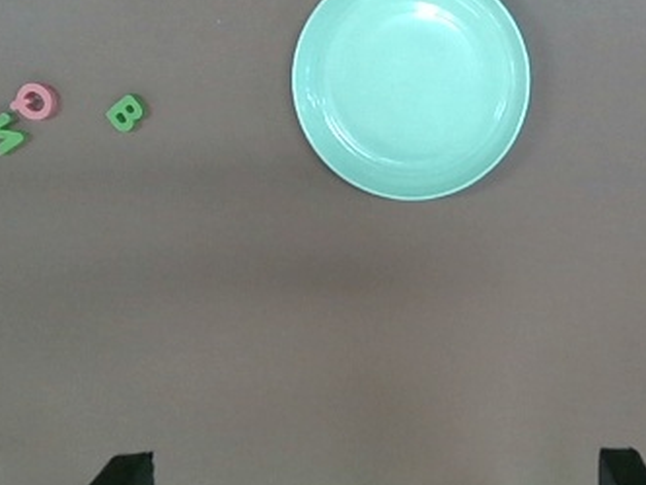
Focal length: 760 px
Q: Give me the depth of the mint plate at (411, 82).
A: 25.0 in.
Q: distance from the spot at pixel (49, 4) to the mint plate at (411, 82)?
A: 12.7 in.
Q: what's the real distance the spot at pixel (69, 59) to the spot at pixel (357, 300)
A: 13.2 in.
Q: Judge whether the spot at pixel (49, 4) lies more than 41 in away from the camera.
A: No.
Q: How far back from the lens is the spot at pixel (499, 61)?
A: 24.2 in.
Q: Measure how far the spot at pixel (20, 10) and the spot at pixel (125, 433) are from each other.
A: 16.2 in.
Q: Is the spot at pixel (357, 300) at less than 50 in from the camera?
A: Yes.
Q: Please compute the straight-line distance between the spot at pixel (499, 61) and the spot at pixel (257, 448).
A: 17.3 in.
